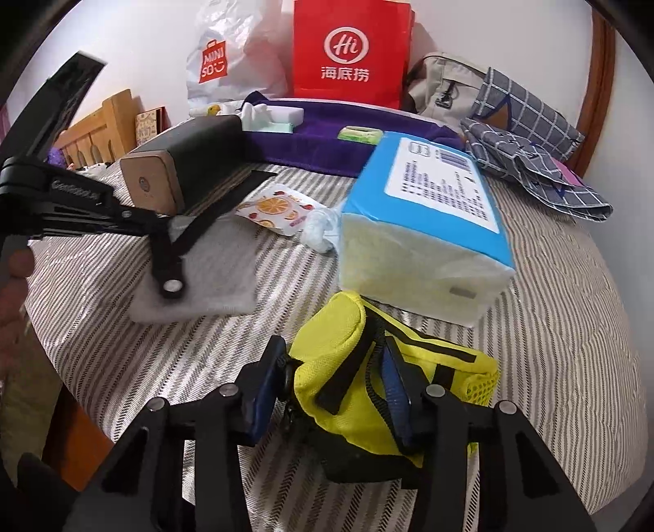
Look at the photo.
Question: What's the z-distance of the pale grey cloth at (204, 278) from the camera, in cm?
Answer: 15.3

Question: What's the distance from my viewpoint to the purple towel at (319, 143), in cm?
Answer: 23.1

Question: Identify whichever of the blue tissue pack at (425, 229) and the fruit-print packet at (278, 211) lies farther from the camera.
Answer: fruit-print packet

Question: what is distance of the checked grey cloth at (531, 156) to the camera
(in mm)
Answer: 285

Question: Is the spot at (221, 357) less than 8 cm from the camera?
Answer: no

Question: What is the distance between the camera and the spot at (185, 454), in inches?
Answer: 3.3

